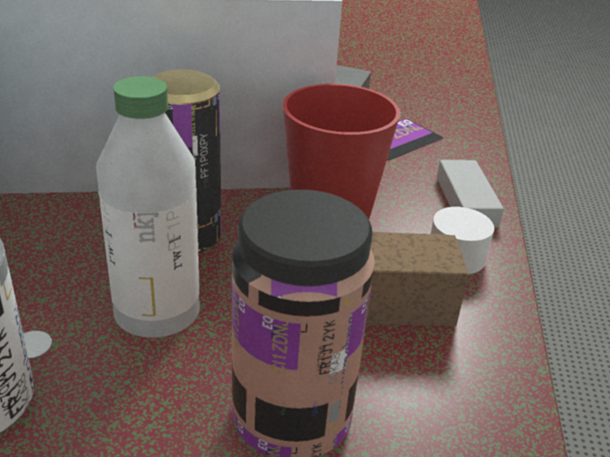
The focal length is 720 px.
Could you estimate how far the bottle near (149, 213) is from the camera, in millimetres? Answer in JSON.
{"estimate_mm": 425}
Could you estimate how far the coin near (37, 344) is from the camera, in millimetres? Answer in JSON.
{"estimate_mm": 467}
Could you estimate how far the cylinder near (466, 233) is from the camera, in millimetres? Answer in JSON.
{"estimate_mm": 549}
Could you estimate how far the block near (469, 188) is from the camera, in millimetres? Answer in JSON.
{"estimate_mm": 630}
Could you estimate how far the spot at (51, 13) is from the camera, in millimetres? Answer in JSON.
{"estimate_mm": 536}
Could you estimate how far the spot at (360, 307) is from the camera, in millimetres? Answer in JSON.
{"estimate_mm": 356}
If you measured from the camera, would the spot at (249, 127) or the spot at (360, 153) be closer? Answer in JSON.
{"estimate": "spot at (360, 153)"}
